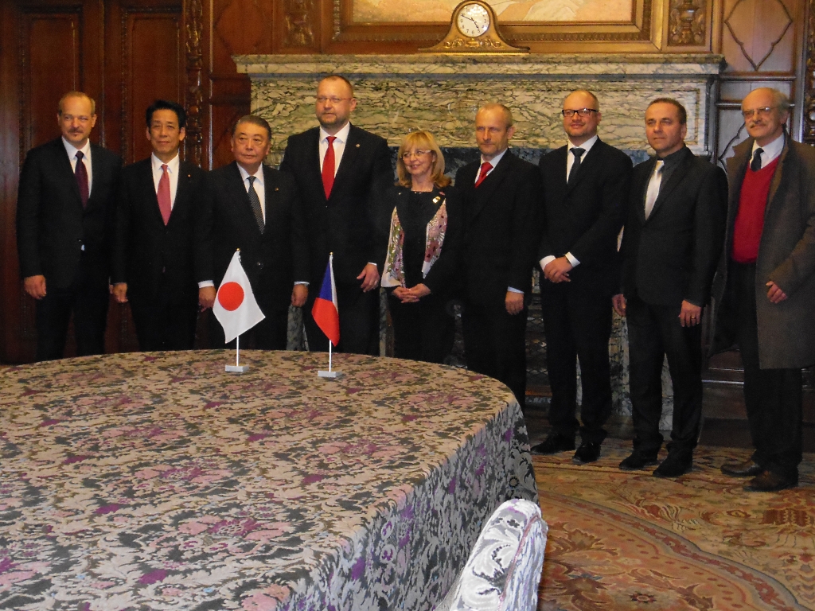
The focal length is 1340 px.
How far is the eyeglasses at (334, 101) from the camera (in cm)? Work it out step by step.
Edge pixels: (316, 96), (353, 98)
Actual size ~ 19.3 cm
Apparent size = sqrt((353 - 316)**2 + (98 - 96)**2) = 37 px
Distance = focal length * actual size / apparent size = 1340 * 19.3 / 37 = 699.0 cm
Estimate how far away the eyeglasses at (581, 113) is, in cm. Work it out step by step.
Edge pixels: (561, 112), (597, 111)
Actual size ~ 17.8 cm
Apparent size = sqrt((597 - 561)**2 + (112 - 111)**2) = 36 px
Distance = focal length * actual size / apparent size = 1340 * 17.8 / 36 = 662.6 cm
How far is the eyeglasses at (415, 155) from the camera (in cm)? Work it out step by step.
Edge pixels: (402, 155), (434, 152)
Actual size ~ 16.6 cm
Apparent size = sqrt((434 - 402)**2 + (155 - 152)**2) = 32 px
Distance = focal length * actual size / apparent size = 1340 * 16.6 / 32 = 695.1 cm
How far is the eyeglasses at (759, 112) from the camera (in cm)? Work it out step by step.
Edge pixels: (742, 113), (774, 108)
Actual size ~ 15.1 cm
Apparent size = sqrt((774 - 742)**2 + (113 - 108)**2) = 32 px
Distance = focal length * actual size / apparent size = 1340 * 15.1 / 32 = 632.3 cm
